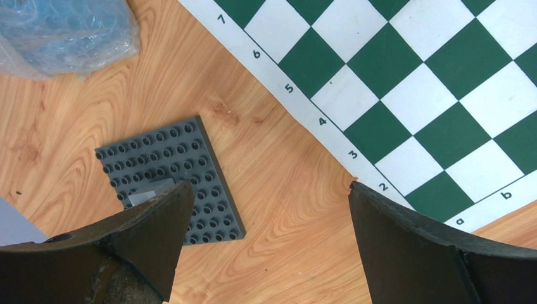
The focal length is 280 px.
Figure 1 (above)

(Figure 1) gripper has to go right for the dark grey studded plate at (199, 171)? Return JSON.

{"answer": false}

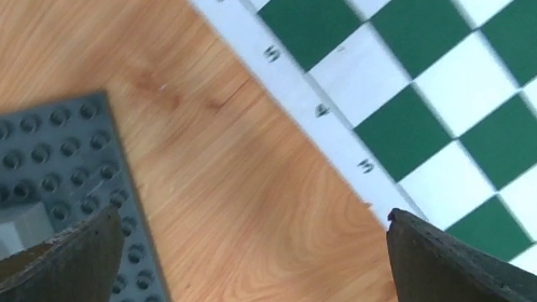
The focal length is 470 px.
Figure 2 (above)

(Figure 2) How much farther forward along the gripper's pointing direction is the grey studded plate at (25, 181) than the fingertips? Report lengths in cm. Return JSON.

{"answer_cm": 6.4}

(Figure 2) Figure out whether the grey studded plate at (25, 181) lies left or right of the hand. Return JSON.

{"answer": "left"}

